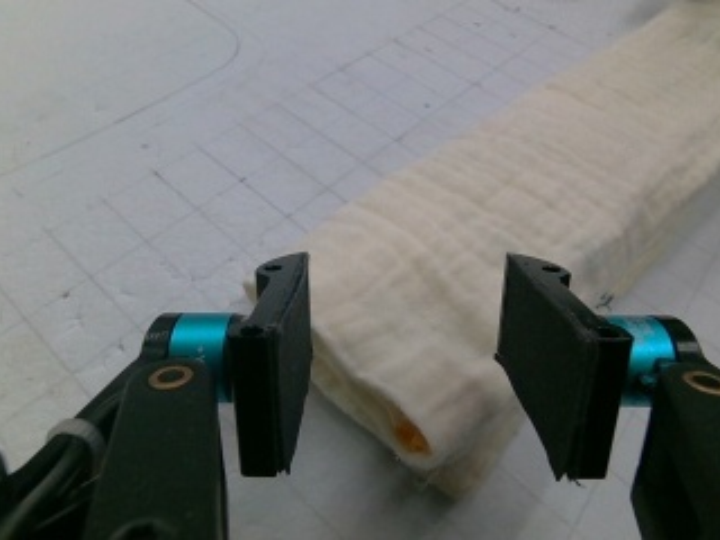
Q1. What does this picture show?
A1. A robot gripper with two black fingers is positioned around the end of a folded cream cloth on a white surface marked with grid lines.

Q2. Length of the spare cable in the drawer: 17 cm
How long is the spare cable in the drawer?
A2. 17 cm

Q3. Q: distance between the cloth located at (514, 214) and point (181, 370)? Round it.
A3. approx. 10 cm

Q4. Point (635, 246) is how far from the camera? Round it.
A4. approx. 16 cm

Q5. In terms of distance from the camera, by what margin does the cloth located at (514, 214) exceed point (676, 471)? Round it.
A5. approx. 8 cm

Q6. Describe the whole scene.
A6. A long, folded, cream-coloured cloth with a wrinkled texture lies diagonally across a pale surface marked with thin grid lines. In the foreground, two black gripper fingers with shiny blue parts are open on either side of its near end. A small orange patch shows inside the fold.

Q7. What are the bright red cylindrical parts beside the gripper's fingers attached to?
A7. They're teal blue, not red, and attached to the black fingers.

